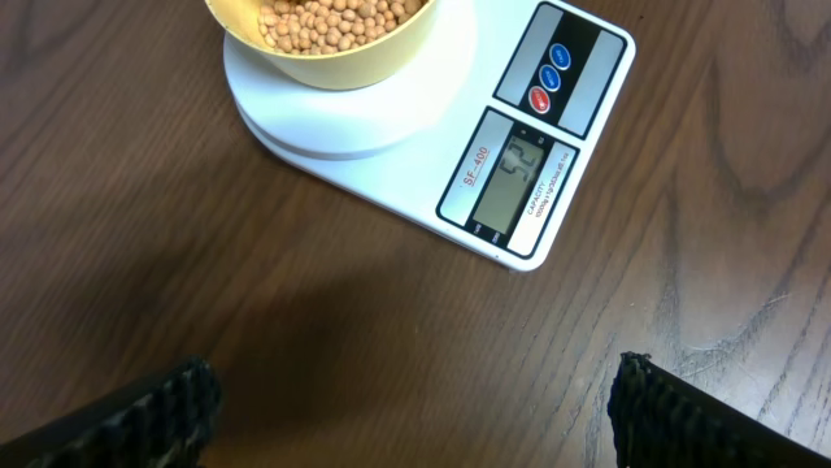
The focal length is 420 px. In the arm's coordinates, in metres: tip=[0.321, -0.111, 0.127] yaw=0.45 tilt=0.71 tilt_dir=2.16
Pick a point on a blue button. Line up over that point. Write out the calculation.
Blue button: pixel (561, 57)
Where the gripper would land: (445, 359)
Gap right in the picture ≈ 0.067 m
Gap up in the picture ≈ 0.163 m
Picture right, in the arm's axes = (cos(yaw), sin(yaw)) = (cos(0.45), sin(0.45)) = (0.900, 0.435)
Picture up, in the arm's axes = (-sin(yaw), cos(yaw)) = (-0.435, 0.900)
Move = gap right × picture right + gap up × picture up = 0.067 × (0.900, 0.435) + 0.163 × (-0.435, 0.900) = (-0.011, 0.176) m
Target = tip + move = (0.321, -0.111) + (-0.011, 0.176) = (0.310, 0.065) m
Length of the move = √((-0.011)² + 0.176²) = 0.176 m
Lined up to begin with (within 0.02 m)? 0.176 ≥ 0.02, so no
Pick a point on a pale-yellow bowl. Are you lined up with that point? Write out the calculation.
Pale-yellow bowl: pixel (353, 69)
Where the gripper would land: (445, 359)
Gap right in the picture ≈ -0.037 m
Gap up in the picture ≈ 0.128 m
Picture right, in the arm's axes = (cos(yaw), sin(yaw)) = (cos(0.45), sin(0.45)) = (0.900, 0.435)
Picture up, in the arm's axes = (-sin(yaw), cos(yaw)) = (-0.435, 0.900)
Move = gap right × picture right + gap up × picture up = -0.037 × (0.900, 0.435) + 0.128 × (-0.435, 0.900) = (-0.089, 0.099) m
Target = tip + move = (0.321, -0.111) + (-0.089, 0.099) = (0.232, -0.012) m
Length of the move = √((-0.089)² + 0.099²) = 0.133 m
Lined up (within 0.02 m)? 0.133 ≥ 0.02, so no
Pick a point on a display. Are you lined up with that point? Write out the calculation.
Display: pixel (521, 161)
Where the gripper would land: (445, 359)
Gap right in the picture ≈ 0.042 m
Gap up in the picture ≈ 0.102 m
Picture right, in the arm's axes = (cos(yaw), sin(yaw)) = (cos(0.45), sin(0.45)) = (0.900, 0.435)
Picture up, in the arm's axes = (-sin(yaw), cos(yaw)) = (-0.435, 0.900)
Move = gap right × picture right + gap up × picture up = 0.042 × (0.900, 0.435) + 0.102 × (-0.435, 0.900) = (-0.007, 0.110) m
Target = tip + move = (0.321, -0.111) + (-0.007, 0.110) = (0.314, -0.001) m
Length of the move = √((-0.007)² + 0.110²) = 0.110 m
Lined up (within 0.02 m)? 0.110 ≥ 0.02, so no
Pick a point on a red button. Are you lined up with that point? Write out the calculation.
Red button: pixel (538, 96)
Where the gripper would land: (445, 359)
Gap right in the picture ≈ 0.053 m
Gap up in the picture ≈ 0.140 m
Picture right, in the arm's axes = (cos(yaw), sin(yaw)) = (cos(0.45), sin(0.45)) = (0.900, 0.435)
Picture up, in the arm's axes = (-sin(yaw), cos(yaw)) = (-0.435, 0.900)
Move = gap right × picture right + gap up × picture up = 0.053 × (0.900, 0.435) + 0.140 × (-0.435, 0.900) = (-0.013, 0.149) m
Target = tip + move = (0.321, -0.111) + (-0.013, 0.149) = (0.308, 0.038) m
Length of the move = √((-0.013)² + 0.149²) = 0.150 m
Lined up (within 0.02 m)? 0.150 ≥ 0.02, so no
